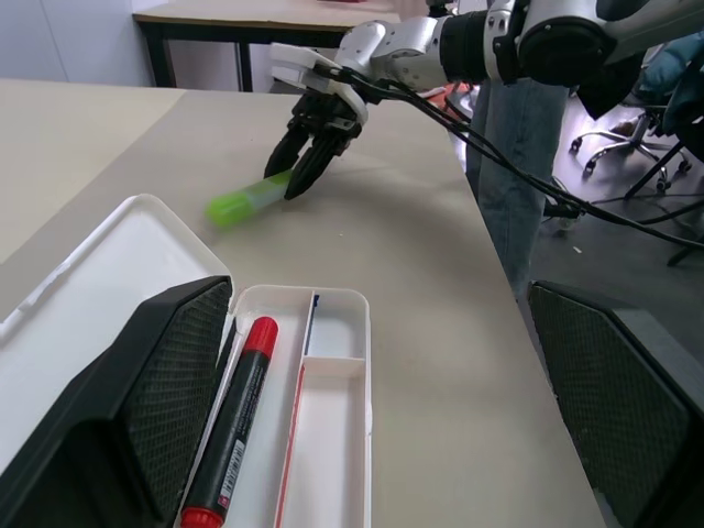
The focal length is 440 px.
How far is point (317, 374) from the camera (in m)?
0.262
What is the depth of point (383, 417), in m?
0.249
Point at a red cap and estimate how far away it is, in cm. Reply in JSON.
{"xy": [265, 329], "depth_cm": 27.2}
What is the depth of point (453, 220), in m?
0.422
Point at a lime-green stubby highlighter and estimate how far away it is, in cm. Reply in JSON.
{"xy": [228, 209], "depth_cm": 38.0}
